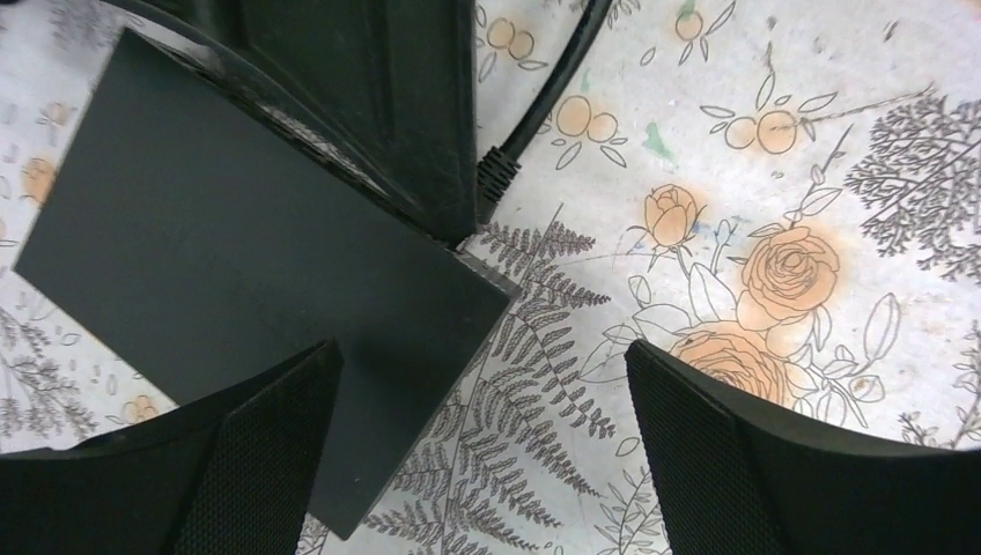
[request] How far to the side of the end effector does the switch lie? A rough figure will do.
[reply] 8 centimetres to the left
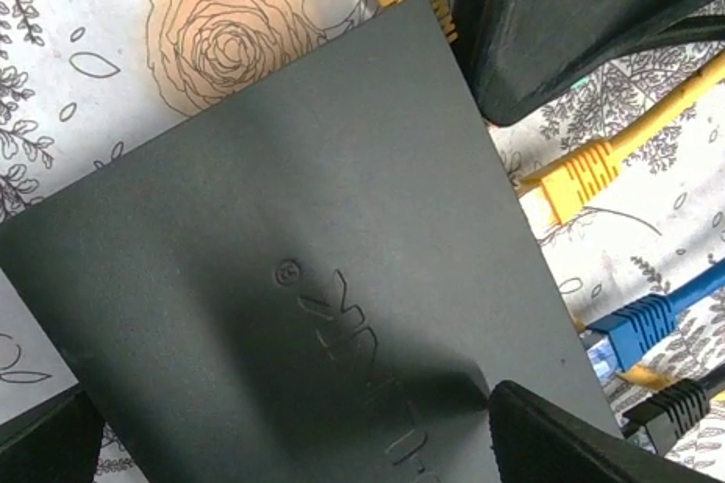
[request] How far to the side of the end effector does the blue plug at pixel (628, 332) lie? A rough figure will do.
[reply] 8 centimetres to the right
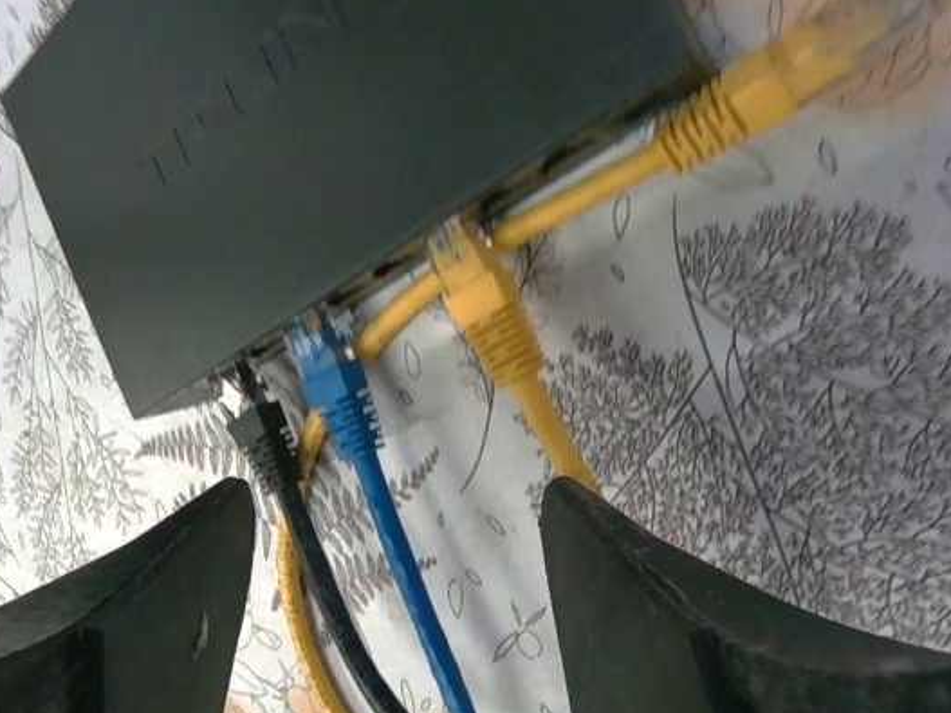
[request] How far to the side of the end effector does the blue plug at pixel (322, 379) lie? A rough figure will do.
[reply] 2 centimetres to the left
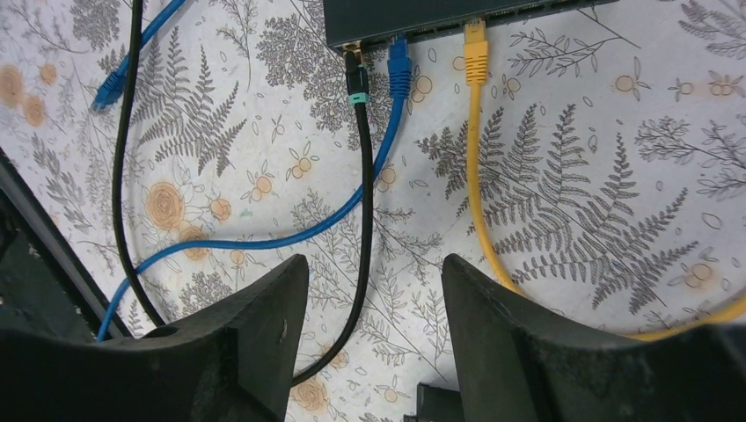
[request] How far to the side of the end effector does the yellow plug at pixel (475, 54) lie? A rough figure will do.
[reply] 5 centimetres to the right
